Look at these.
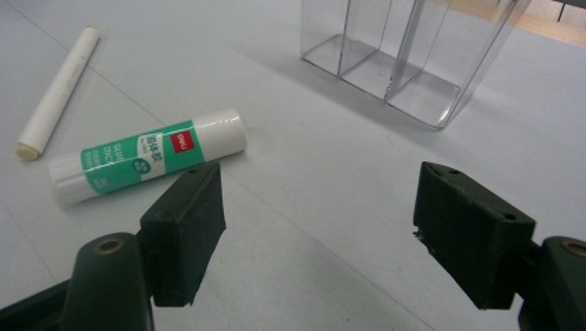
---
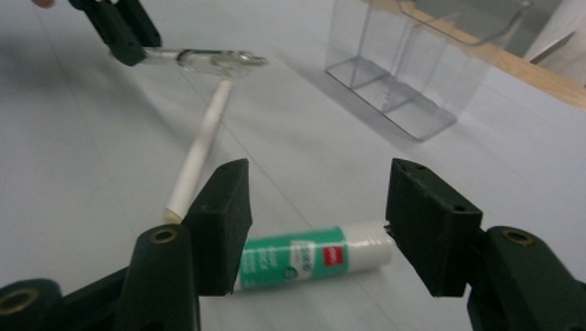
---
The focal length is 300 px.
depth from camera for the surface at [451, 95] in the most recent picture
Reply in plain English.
About 21.4 centimetres.
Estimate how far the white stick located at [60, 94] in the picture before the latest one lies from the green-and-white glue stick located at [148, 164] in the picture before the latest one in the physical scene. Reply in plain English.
My estimate is 10.8 centimetres.
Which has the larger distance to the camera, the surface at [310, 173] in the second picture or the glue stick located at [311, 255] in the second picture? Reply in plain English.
the surface at [310, 173] in the second picture
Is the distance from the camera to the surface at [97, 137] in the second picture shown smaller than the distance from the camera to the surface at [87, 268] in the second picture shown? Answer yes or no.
No.
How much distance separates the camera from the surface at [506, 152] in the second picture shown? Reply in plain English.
Around 24.8 centimetres.
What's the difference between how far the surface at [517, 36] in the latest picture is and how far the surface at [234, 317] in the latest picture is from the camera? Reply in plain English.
That's about 119.6 centimetres.
